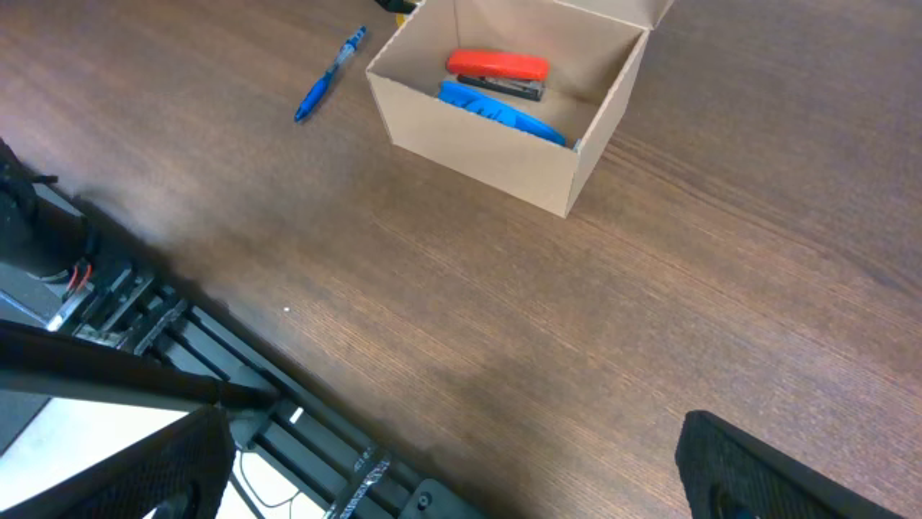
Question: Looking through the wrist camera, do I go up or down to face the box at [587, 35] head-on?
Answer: up

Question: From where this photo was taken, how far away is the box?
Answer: 408mm

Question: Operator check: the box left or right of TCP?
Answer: right

